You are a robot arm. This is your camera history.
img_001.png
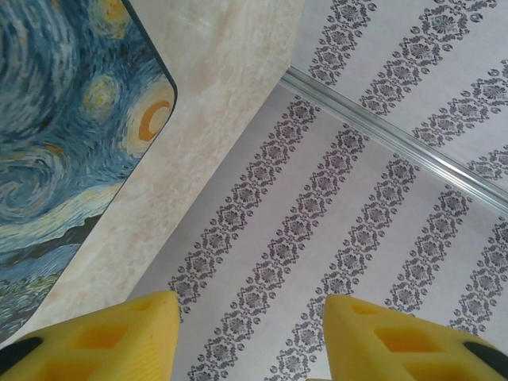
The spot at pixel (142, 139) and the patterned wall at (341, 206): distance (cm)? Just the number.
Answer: 62.3
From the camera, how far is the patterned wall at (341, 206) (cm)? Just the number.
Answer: 69.9
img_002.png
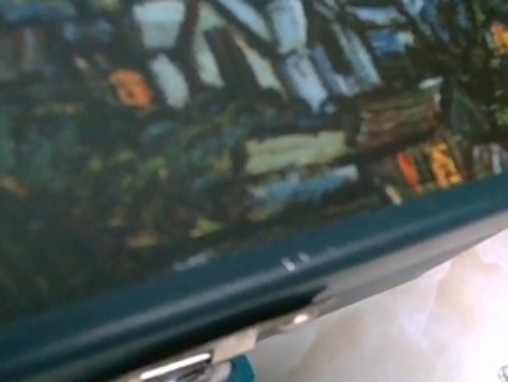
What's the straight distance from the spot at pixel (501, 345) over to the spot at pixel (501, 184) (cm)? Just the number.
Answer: 9.8
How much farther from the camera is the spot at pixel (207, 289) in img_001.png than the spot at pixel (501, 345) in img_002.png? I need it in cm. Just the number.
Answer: 50.6
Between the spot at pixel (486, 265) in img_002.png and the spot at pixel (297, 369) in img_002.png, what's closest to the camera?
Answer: spot at pixel (297, 369) in img_002.png
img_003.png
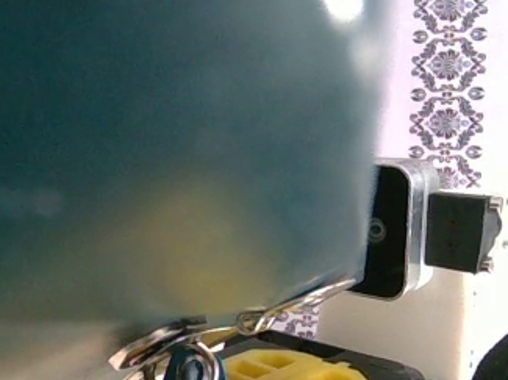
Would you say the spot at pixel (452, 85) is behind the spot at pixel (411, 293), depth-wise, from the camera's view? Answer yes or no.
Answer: Yes.
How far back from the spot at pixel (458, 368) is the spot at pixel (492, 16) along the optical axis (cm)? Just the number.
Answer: 46.0
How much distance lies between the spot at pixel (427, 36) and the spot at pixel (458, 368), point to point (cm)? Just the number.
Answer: 52.8
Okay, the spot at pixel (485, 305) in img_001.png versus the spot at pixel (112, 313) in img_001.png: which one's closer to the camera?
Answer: spot at pixel (112, 313) in img_001.png
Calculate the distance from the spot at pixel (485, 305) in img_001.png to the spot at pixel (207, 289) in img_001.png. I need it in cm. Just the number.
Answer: 59.1
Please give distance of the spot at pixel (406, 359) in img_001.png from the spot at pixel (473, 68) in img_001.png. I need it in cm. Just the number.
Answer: 58.8
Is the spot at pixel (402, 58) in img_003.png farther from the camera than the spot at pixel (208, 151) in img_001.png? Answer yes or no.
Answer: Yes.
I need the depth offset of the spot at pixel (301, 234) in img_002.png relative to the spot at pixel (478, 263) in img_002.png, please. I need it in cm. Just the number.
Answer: -9.7
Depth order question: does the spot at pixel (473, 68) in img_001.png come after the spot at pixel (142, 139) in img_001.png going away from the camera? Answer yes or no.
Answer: Yes.
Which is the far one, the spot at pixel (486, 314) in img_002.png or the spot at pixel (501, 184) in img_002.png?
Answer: spot at pixel (486, 314) in img_002.png
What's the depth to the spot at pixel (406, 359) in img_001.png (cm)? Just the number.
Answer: 5.9
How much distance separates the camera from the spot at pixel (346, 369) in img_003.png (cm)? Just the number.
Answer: 16.9
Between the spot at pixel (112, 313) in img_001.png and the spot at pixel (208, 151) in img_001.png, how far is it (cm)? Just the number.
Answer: 44.1
